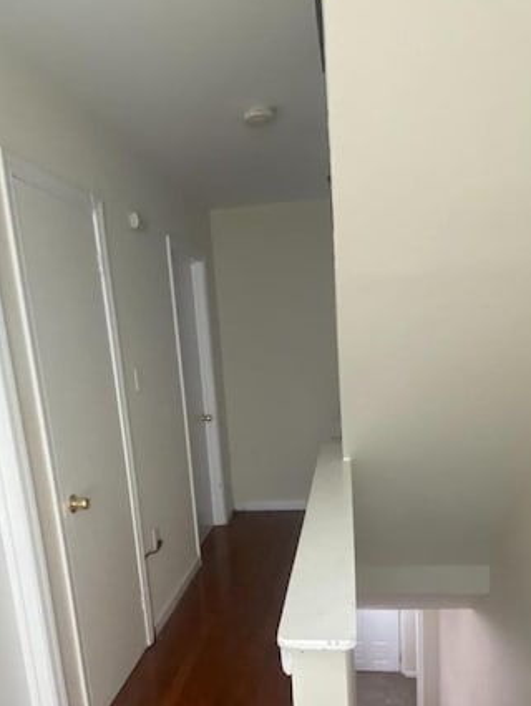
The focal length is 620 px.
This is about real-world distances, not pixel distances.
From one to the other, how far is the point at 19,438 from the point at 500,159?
1501 mm

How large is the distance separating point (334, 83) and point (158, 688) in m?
2.30

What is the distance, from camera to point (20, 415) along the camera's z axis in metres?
1.94

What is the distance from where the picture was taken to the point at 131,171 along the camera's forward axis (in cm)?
319

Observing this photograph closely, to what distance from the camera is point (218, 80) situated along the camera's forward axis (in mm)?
2461

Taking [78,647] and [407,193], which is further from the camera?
[78,647]

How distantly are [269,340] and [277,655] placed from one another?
263 cm

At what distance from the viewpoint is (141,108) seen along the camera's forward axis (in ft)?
8.80

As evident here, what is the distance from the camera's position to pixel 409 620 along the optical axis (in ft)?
17.6

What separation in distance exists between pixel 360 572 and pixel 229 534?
51.8 inches

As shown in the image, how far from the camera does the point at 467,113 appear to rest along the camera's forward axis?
1405 mm

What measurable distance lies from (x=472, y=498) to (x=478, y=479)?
0.59 feet

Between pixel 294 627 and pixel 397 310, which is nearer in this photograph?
pixel 294 627

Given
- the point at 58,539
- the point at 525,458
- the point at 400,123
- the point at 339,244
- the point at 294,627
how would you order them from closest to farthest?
1. the point at 294,627
2. the point at 400,123
3. the point at 339,244
4. the point at 58,539
5. the point at 525,458

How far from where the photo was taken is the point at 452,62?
4.38ft

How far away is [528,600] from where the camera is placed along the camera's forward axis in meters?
2.62

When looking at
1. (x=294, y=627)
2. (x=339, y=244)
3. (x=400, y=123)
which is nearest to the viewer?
(x=294, y=627)

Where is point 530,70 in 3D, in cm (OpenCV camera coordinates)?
(51, -52, 134)

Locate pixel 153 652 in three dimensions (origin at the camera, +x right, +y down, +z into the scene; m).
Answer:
(-0.54, 1.44, 2.73)

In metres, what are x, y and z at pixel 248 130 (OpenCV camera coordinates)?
(-0.08, -0.95, 3.04)

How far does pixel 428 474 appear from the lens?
8.45 ft

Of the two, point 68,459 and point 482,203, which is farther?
point 68,459

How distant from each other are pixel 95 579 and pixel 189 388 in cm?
188
